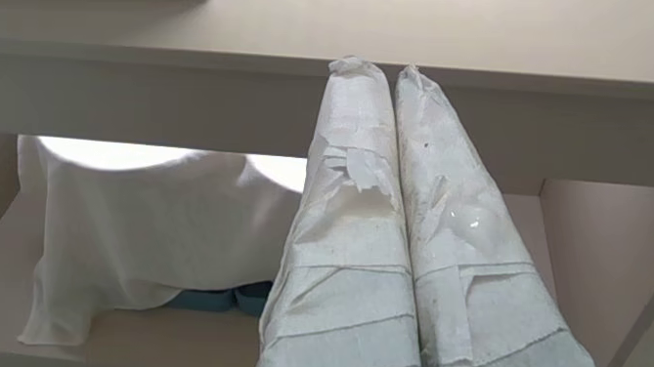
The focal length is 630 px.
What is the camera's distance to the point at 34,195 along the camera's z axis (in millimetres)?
985

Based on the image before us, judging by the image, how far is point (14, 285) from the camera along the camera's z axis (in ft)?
2.910

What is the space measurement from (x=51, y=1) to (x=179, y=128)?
0.435 ft

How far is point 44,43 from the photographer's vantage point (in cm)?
43.3

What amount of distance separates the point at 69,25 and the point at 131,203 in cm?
31.6

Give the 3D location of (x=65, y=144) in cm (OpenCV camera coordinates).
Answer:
(-29.6, -4.5, 71.8)

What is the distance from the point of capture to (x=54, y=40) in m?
0.432

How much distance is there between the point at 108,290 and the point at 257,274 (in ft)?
0.659

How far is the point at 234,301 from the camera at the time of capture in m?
0.849

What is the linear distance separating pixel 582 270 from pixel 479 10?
446mm

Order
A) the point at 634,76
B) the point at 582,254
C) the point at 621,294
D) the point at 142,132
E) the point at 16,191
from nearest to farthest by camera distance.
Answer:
the point at 634,76 < the point at 142,132 < the point at 621,294 < the point at 582,254 < the point at 16,191

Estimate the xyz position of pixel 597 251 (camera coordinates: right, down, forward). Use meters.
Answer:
(0.312, 0.077, 0.733)

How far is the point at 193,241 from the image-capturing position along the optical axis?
0.757 metres

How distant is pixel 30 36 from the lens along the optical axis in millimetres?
435

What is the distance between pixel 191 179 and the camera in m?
0.711

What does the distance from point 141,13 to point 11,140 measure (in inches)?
24.31

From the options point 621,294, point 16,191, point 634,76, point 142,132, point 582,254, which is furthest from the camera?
point 16,191

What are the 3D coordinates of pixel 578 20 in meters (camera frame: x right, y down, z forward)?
(0.185, -0.121, 0.454)

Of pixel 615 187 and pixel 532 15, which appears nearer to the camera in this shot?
pixel 532 15

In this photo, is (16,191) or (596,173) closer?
(596,173)

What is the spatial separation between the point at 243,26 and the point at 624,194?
44.8cm

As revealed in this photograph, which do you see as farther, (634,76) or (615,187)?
(615,187)

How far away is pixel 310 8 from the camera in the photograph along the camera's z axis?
462mm
